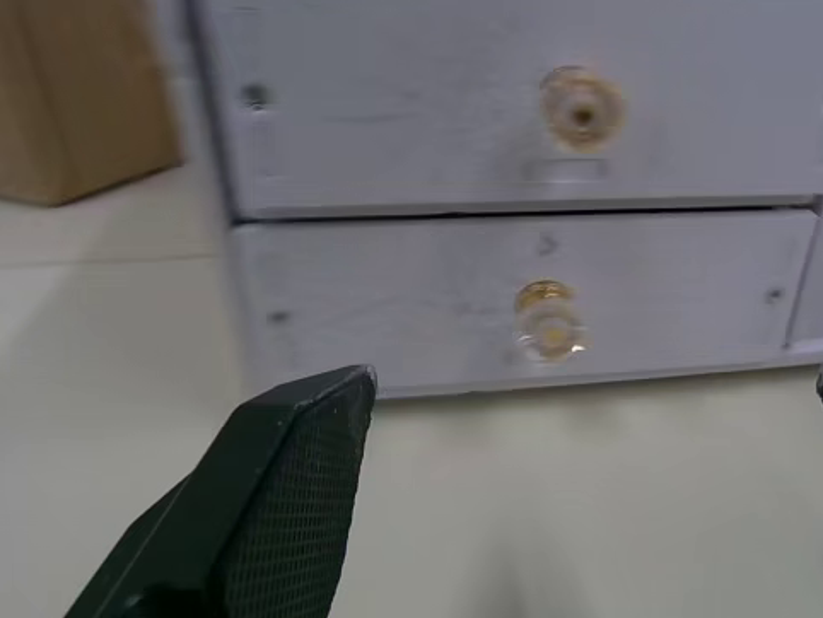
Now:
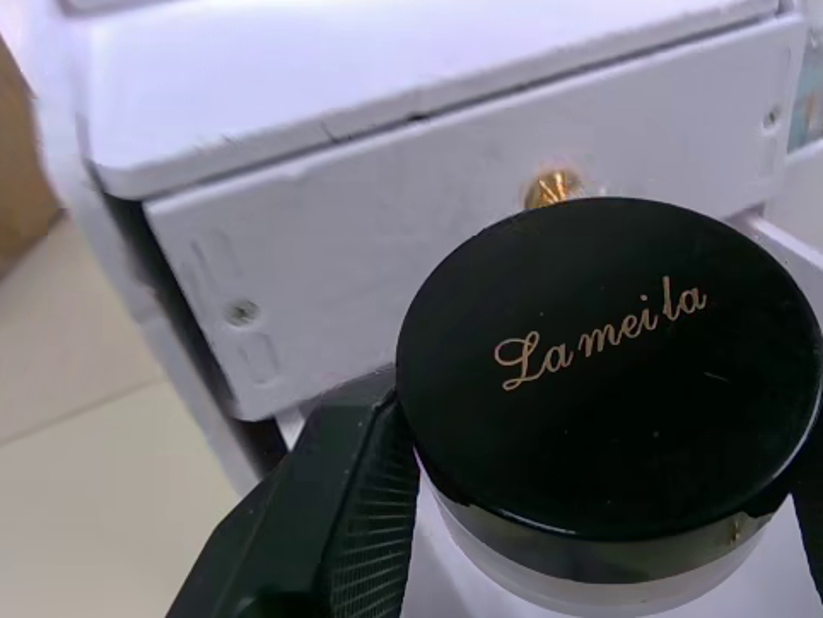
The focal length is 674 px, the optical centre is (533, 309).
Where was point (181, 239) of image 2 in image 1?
[218, 6]
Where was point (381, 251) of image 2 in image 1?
[390, 85]
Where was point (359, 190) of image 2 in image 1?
[381, 17]
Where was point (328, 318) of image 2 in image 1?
[328, 131]
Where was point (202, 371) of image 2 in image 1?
[214, 146]
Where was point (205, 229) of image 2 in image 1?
[239, 2]
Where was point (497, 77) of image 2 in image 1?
out of view
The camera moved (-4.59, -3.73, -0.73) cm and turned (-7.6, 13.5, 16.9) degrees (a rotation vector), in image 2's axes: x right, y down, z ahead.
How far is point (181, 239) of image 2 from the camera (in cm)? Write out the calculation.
Match in image 1: (218, 6)
Lens distortion: small
With the camera's turn undone = (218, 6) rotated by (7.6, -13.5, -16.9) degrees = (-152, -14)
Parallax in x = -152 - 181 = -333 px
Pixels from centre = -152 - 533 = -685 px
Depth = (focal length * move right - pixels from centre * move ahead) / parallax = (674 * (-4.59) - (-685) * (-0.73)) / (-333) = (-3093.66 - 500.05) / (-333) = -3593.71 / (-333) = 10.8 cm
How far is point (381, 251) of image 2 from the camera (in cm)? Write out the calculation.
Match in image 1: (390, 85)
Lens distortion: small
With the camera's turn undone = (390, 85) rotated by (7.6, -13.5, -16.9) degrees = (115, 40)
Parallax in x = 115 - 381 = -266 px
Pixels from centre = 115 - 533 = -418 px
Depth = (focal length * move right - pixels from centre * move ahead) / parallax = (674 * (-4.59) - (-418) * (-0.73)) / (-266) = (-3093.66 - 305.14) / (-266) = -3398.8 / (-266) = 12.8 cm
